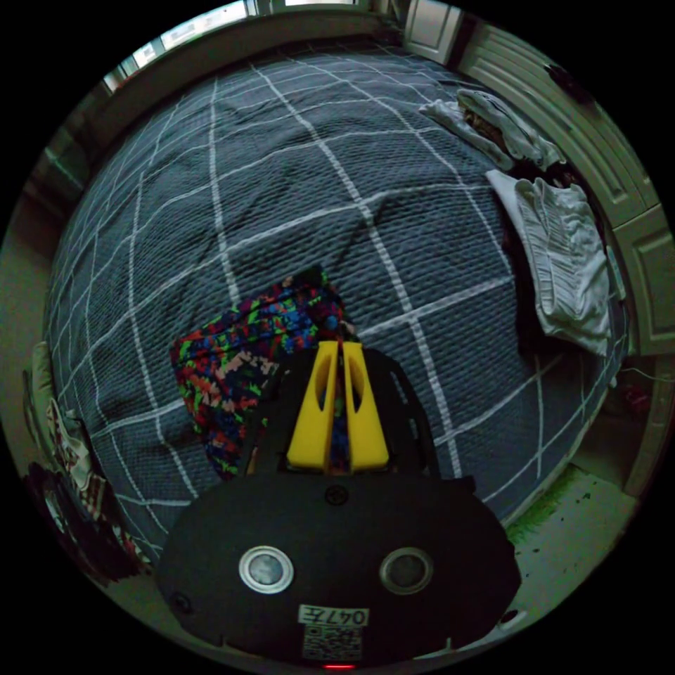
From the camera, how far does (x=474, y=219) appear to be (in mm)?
230

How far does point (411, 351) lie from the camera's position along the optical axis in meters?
0.227

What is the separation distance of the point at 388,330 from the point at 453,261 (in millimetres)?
138

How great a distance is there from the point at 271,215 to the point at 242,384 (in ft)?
0.736

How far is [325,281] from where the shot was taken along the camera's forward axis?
0.214m

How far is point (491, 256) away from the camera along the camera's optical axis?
0.229 meters

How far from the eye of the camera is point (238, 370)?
0.209m

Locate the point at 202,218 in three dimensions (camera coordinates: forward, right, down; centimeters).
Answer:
(22.2, -21.0, -19.1)

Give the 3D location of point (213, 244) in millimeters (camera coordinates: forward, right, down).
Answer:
(223, -178, -138)

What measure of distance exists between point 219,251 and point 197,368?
15.8cm

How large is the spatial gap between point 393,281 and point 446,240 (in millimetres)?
108

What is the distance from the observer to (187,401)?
20.6cm

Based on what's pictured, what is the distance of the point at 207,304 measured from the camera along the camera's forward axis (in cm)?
21.8

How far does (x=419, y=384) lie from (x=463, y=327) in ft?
0.310

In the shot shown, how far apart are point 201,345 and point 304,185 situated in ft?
0.858

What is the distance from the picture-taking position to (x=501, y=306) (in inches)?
8.95

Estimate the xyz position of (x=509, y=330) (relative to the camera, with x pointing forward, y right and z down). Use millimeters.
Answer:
(226, 249, -19)

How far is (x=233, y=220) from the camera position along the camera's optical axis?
0.225 meters
